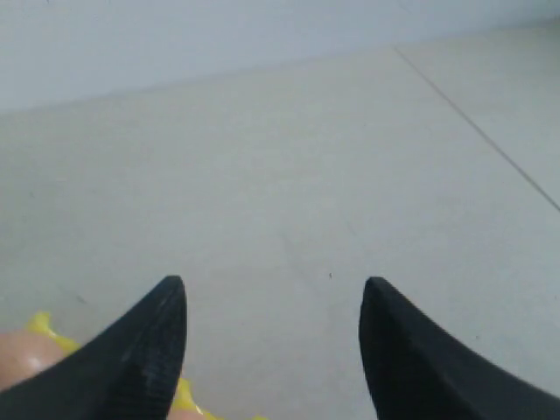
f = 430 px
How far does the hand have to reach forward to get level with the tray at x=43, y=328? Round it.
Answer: Looks like 11 cm.
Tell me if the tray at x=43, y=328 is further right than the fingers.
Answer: No
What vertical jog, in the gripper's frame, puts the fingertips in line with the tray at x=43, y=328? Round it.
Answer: The gripper should go 9 cm down.
